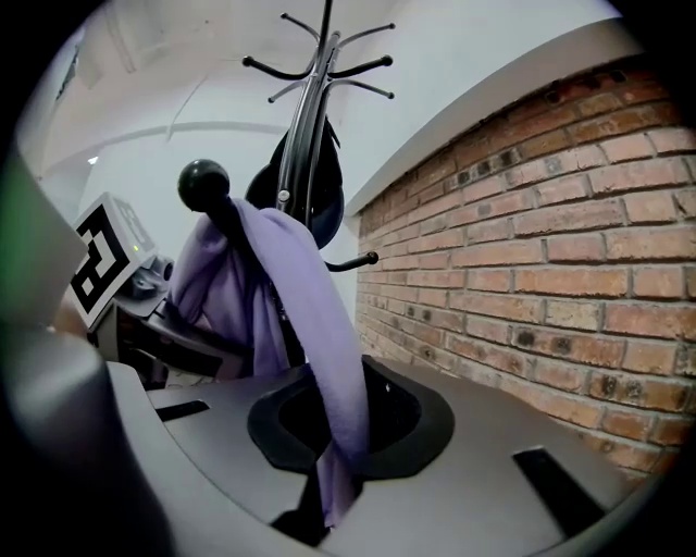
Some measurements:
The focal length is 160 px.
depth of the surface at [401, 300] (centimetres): 60.8
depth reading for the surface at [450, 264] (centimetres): 42.0
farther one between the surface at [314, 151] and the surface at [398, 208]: surface at [398, 208]
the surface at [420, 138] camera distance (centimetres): 36.4
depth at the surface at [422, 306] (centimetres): 50.8
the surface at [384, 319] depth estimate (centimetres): 70.8
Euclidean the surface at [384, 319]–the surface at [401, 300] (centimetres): 14.8
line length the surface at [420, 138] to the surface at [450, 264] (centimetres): 37.2
